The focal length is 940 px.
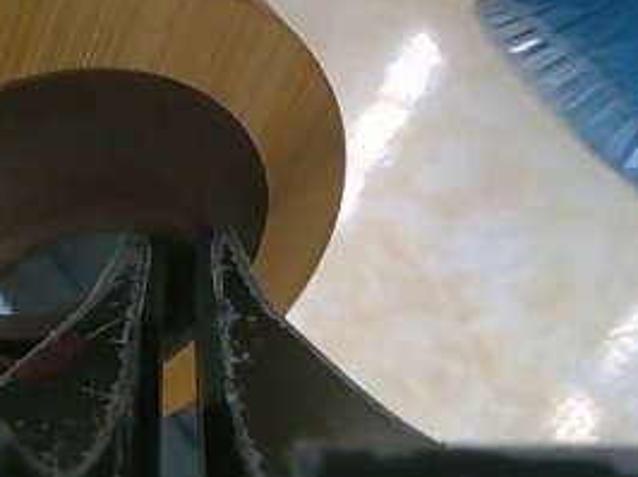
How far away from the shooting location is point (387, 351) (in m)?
0.40

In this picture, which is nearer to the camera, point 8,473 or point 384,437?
point 8,473

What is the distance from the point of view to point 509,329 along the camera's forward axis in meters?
0.37

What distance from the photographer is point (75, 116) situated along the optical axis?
123 millimetres

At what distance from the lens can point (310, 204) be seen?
0.513ft

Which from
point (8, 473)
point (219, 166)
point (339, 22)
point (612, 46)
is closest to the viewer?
point (8, 473)

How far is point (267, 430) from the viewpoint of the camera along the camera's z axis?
0.08 metres

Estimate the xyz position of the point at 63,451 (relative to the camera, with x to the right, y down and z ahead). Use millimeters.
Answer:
(-19, 15, 69)

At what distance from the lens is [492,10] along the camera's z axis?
1.009 feet

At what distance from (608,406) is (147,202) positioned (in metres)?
0.26

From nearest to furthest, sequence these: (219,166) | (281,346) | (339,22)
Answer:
1. (281,346)
2. (219,166)
3. (339,22)

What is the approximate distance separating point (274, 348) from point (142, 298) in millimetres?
21

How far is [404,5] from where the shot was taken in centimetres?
38.4

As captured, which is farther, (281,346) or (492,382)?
(492,382)

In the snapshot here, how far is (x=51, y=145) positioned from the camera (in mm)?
124

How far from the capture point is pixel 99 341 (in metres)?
0.10

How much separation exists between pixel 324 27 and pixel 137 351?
1.076ft

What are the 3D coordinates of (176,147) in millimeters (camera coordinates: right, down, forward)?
(-21, -13, 134)

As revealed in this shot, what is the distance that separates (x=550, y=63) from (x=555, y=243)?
68mm

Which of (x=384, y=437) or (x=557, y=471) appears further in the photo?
(x=384, y=437)

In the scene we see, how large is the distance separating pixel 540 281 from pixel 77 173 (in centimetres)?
26.1

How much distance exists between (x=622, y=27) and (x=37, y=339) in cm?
19.0

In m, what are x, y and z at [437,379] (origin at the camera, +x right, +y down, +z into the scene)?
(0.046, 0.055, 0.390)
